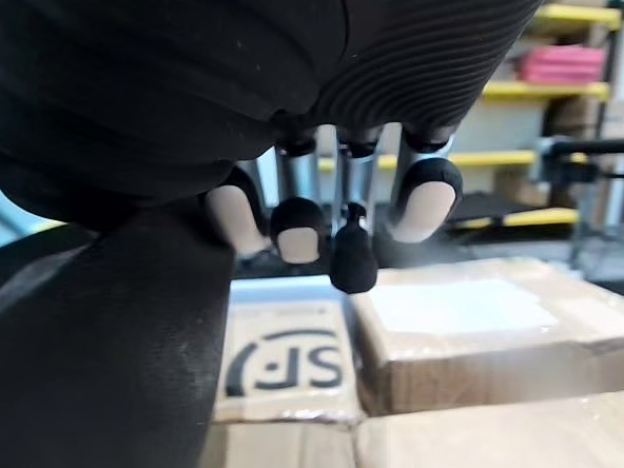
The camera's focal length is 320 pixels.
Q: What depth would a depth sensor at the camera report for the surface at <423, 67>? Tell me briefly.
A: Looks like 7.0 cm.
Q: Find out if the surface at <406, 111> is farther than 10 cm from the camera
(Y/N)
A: N
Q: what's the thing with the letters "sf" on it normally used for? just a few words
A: packing and shipping goods
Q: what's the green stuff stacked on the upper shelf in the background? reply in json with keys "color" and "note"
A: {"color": "pink", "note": "the stuff on that shelf is pink, not green, and it's too blurry to say what it is"}
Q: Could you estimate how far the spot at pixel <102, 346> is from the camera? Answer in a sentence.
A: The camera is 5.6 cm from the spot at pixel <102, 346>.
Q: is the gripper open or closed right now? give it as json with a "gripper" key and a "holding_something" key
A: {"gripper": "open", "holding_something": false}
